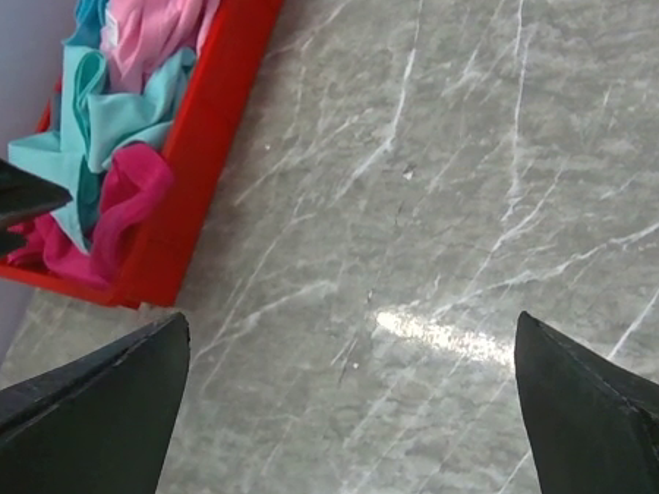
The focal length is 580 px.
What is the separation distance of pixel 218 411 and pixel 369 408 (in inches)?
6.03

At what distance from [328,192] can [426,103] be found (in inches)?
4.52

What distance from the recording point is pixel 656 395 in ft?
0.291

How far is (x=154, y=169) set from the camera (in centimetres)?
52.4

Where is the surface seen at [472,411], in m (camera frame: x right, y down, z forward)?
(0.094, 0.108, 0.370)

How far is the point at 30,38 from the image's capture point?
29.92 inches

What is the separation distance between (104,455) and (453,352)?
12.46 inches

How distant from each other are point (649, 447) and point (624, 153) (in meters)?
0.347

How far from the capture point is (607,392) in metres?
0.089

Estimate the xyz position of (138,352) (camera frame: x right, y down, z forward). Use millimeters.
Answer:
(-39, 22, 121)

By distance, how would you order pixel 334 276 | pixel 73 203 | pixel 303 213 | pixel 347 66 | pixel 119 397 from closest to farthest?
pixel 119 397 → pixel 334 276 → pixel 303 213 → pixel 347 66 → pixel 73 203

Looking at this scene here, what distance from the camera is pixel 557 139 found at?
1.322 feet

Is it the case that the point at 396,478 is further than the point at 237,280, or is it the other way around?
the point at 237,280

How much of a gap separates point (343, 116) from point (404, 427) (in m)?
0.288

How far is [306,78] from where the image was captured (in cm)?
58.9

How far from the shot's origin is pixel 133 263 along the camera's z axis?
528 millimetres

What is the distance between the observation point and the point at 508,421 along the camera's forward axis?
0.354 m

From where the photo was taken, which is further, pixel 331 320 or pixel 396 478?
pixel 331 320

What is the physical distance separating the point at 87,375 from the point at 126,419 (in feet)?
0.050

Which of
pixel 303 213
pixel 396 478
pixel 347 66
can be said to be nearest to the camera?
pixel 396 478

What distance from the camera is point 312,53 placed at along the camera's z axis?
0.599 meters

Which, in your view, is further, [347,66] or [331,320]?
[347,66]

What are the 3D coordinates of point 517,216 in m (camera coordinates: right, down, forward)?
(0.133, -0.022, 0.400)
